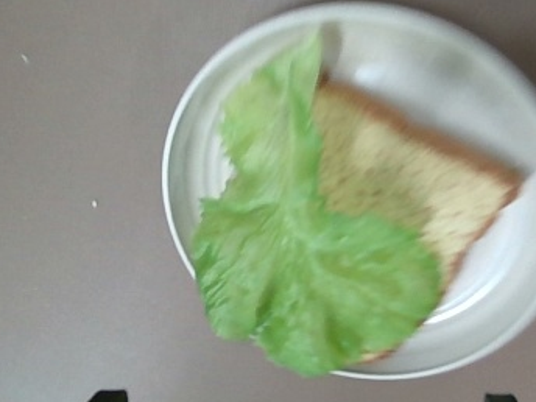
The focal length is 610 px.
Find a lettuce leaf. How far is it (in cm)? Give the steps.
Position in the image: (326, 287)
Edge pixels: (224, 103), (359, 359)
Span in the image = √((359 - 224)² + (359 - 103)²) = 289 px
Real span ≈ 14.9 cm
Distance = focal length · real span / span in the image = 610 · 14.9 / 289 = 31.4 cm
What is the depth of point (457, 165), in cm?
27.7
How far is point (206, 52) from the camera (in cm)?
29.8
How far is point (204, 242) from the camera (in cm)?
29.3
